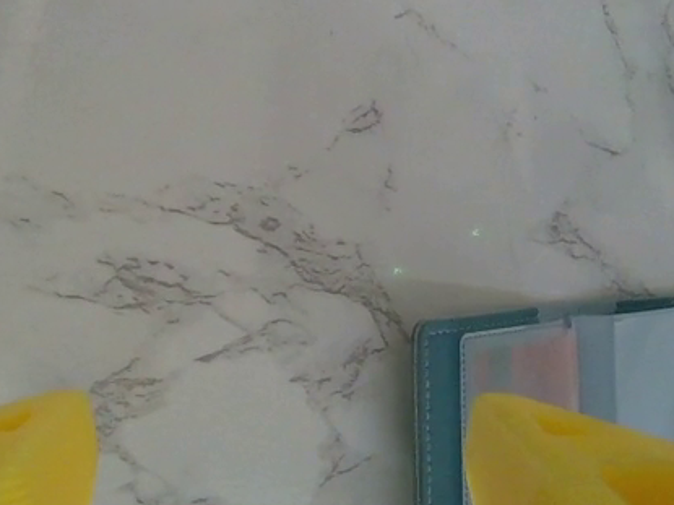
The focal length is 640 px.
- the spot at pixel (541, 164) range from camera: 8.9 inches
- the spot at pixel (541, 164) → the spot at pixel (384, 343) length: 3.4 inches
- depth order the spot at pixel (169, 215) vs the spot at pixel (499, 202) - farther: the spot at pixel (499, 202)
- distance between the spot at pixel (499, 202) and the spot at pixel (231, 359): 4.1 inches
